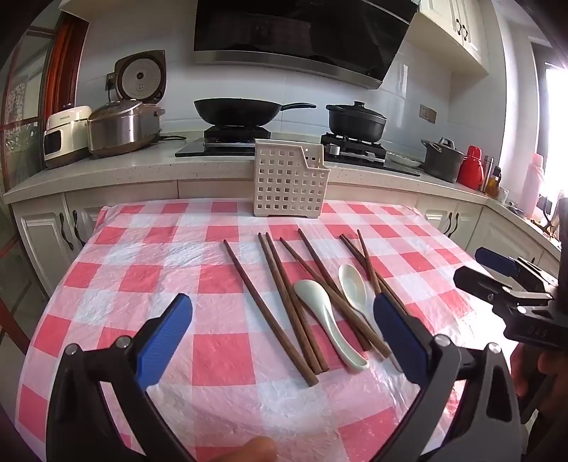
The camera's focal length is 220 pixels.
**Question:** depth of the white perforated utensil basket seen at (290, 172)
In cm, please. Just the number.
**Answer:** 40.2

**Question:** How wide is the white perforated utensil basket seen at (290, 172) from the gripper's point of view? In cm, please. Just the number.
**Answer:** 14.4

